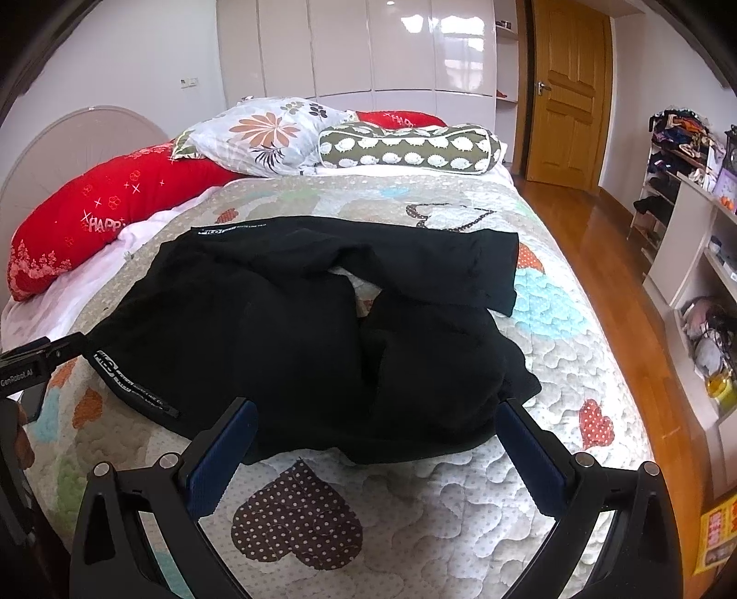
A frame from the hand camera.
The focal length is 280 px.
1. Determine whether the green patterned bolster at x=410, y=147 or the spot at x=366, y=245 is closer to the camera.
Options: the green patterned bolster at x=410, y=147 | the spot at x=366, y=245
the spot at x=366, y=245
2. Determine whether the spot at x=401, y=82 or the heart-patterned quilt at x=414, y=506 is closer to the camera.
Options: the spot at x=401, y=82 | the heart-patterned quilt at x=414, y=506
the heart-patterned quilt at x=414, y=506
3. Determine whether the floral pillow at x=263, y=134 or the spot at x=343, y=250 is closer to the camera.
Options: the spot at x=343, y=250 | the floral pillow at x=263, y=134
the spot at x=343, y=250
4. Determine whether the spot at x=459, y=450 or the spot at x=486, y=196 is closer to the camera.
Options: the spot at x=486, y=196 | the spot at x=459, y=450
the spot at x=459, y=450
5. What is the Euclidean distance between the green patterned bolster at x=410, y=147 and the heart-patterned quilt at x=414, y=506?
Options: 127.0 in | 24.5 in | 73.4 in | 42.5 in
24.5 in
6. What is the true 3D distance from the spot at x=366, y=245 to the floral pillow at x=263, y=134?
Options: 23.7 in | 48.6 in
23.7 in
